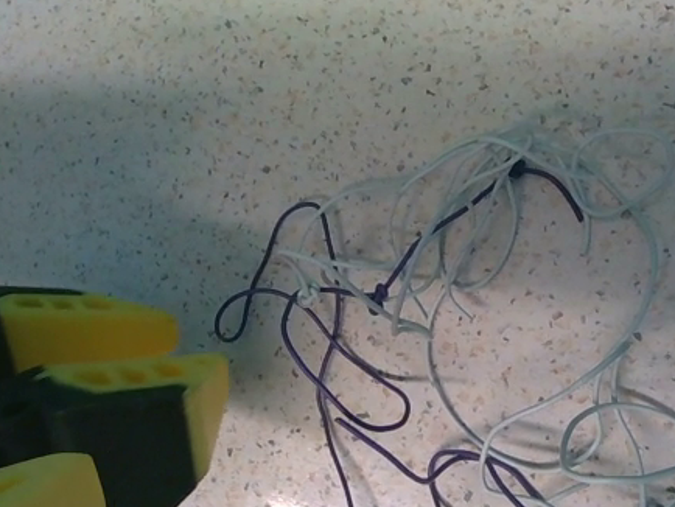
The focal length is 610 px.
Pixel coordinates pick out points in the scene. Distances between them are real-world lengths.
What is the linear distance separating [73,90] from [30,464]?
0.282 metres

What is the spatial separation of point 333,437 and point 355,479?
1.8cm

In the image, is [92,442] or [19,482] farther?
[92,442]

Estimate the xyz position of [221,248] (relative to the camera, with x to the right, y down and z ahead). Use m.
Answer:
(-0.050, -0.002, 0.271)

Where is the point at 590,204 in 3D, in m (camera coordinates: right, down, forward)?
(0.085, -0.016, 0.198)

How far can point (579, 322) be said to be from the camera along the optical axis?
0.195 metres

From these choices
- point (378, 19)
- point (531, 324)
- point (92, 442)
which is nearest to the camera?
point (92, 442)

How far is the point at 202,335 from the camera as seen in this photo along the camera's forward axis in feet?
0.889

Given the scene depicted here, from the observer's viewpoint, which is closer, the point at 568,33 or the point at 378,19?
the point at 568,33

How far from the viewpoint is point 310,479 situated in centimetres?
23.7

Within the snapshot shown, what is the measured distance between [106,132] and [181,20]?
0.220 feet

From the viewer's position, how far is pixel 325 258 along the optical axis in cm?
24.5

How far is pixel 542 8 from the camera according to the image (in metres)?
0.213

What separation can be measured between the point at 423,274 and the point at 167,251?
0.126 meters

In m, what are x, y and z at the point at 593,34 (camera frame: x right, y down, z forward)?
(0.088, -0.076, 0.203)

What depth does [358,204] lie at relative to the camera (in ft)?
0.789

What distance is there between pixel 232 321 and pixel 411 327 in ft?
0.269

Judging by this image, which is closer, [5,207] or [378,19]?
[378,19]

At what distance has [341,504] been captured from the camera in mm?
230

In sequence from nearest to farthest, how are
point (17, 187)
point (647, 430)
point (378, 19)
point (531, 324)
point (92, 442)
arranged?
point (92, 442)
point (647, 430)
point (531, 324)
point (378, 19)
point (17, 187)

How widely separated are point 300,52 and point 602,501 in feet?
0.680

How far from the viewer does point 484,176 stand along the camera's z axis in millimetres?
217

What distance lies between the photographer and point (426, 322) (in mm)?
222
